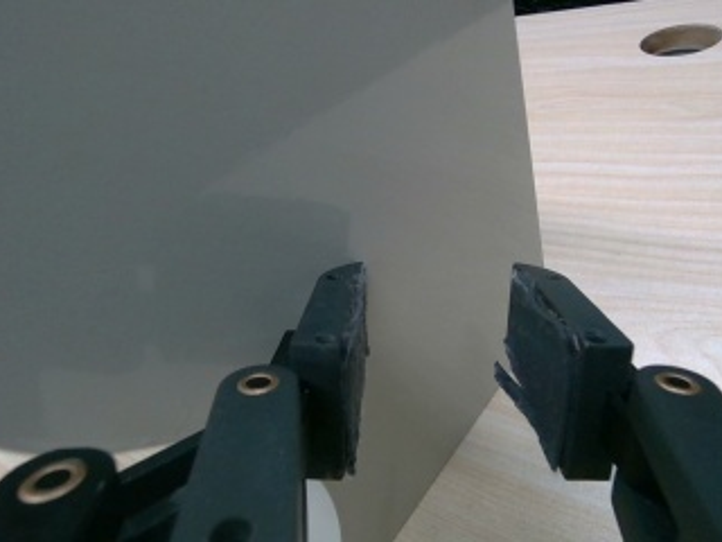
<question>Taking depth into account, what's the distance between the surface at column 411, row 328 and the surface at column 596, row 274? I need it in m. Reply in plain English.</question>
<answer>Around 0.117 meters.</answer>
<question>Taking depth into account, what's the distance between the flat pale grey panel seen at column 199, row 204 and the surface at column 488, row 436? I need it in m. Reply in plain English.</question>
<answer>Around 0.128 meters.</answer>
<question>Taking depth into account, what's the distance between the surface at column 504, row 123 and the surface at column 547, row 439? I need it in m. Reply in plain English.</question>
<answer>Around 0.099 meters.</answer>
